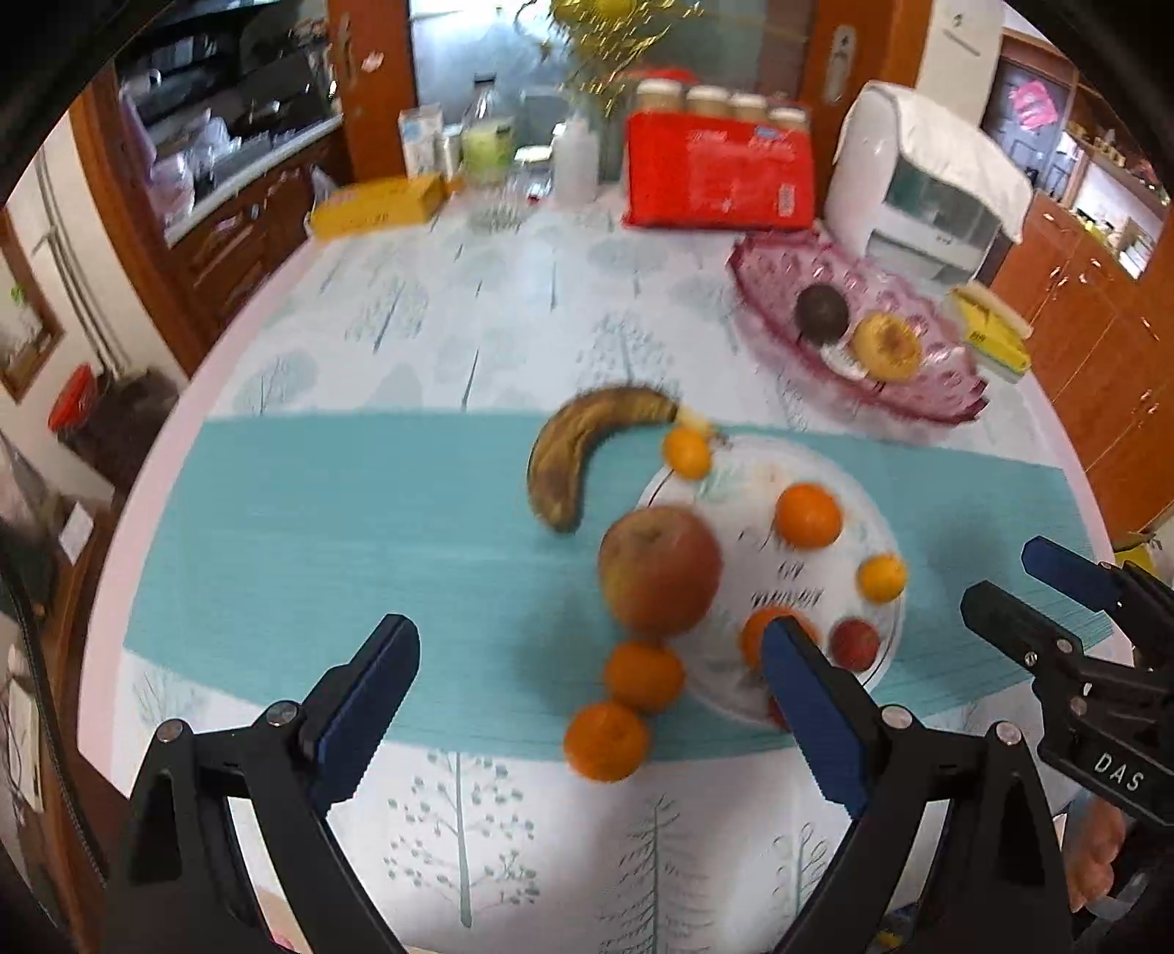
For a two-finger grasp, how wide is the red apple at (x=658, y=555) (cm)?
6.2 centimetres
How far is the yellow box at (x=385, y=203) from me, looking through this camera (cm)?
46.9 centimetres
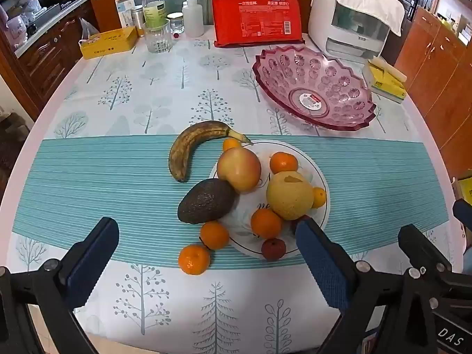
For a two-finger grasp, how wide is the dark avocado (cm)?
5.4 centimetres
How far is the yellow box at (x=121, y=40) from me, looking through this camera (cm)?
55.3 centimetres
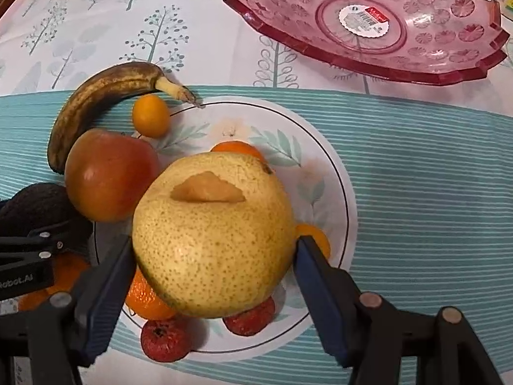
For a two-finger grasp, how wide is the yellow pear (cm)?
5.9 centimetres
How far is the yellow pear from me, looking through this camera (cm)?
9.5 centimetres
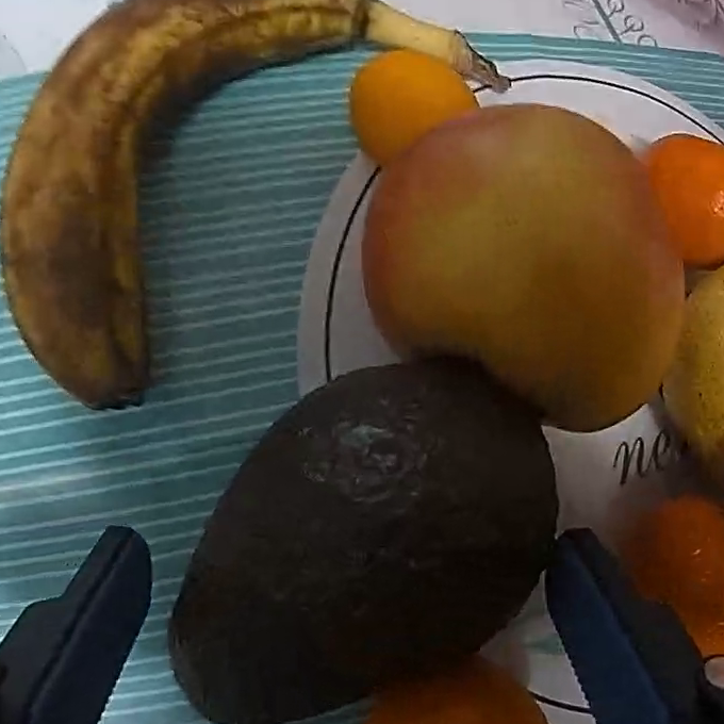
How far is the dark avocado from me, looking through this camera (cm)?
9.5 centimetres
